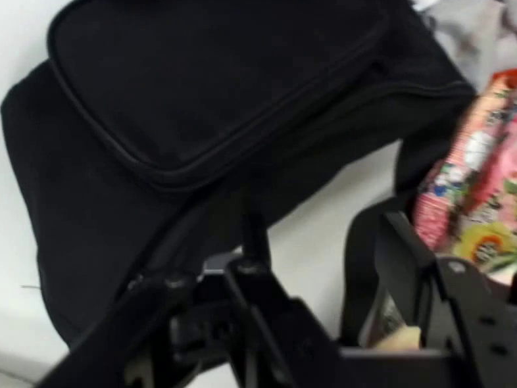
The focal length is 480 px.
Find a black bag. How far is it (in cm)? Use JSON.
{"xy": [227, 80], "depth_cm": 23.4}
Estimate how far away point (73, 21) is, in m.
0.235
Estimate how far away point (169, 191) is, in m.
0.225
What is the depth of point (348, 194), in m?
0.363
